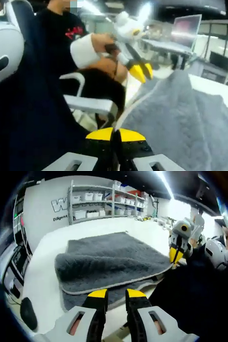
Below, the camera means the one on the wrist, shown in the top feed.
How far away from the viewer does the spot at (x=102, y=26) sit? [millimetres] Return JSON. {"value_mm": 4174}
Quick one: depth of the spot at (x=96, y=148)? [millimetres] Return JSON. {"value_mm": 70}
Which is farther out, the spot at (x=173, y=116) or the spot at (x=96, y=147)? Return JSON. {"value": "spot at (x=173, y=116)"}
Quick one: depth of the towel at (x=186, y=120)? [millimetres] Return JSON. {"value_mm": 169}
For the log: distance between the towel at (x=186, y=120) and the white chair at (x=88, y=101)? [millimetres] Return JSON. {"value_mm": 327}
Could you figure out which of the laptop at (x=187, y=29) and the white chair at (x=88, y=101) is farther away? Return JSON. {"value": "laptop"}
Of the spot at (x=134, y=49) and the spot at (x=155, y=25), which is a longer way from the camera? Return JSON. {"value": "spot at (x=155, y=25)"}
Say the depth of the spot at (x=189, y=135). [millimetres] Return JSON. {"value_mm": 142}
